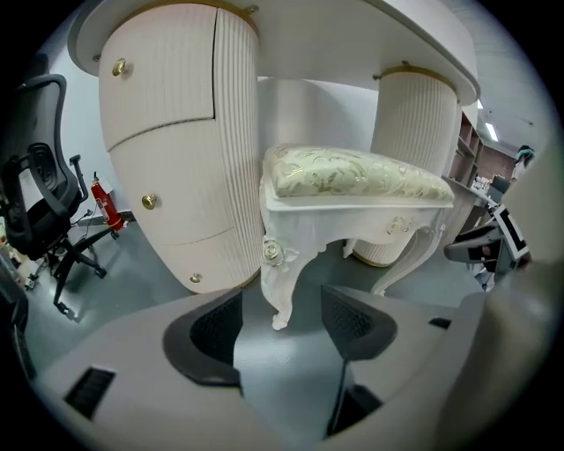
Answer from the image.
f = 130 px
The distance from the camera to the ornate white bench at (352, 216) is 12 centimetres.
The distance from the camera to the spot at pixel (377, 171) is 11 centimetres.
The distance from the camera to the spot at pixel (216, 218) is 25 centimetres.
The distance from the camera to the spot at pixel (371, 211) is 12 centimetres.
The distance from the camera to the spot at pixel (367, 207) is 11 centimetres.
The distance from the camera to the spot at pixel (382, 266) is 47 centimetres.
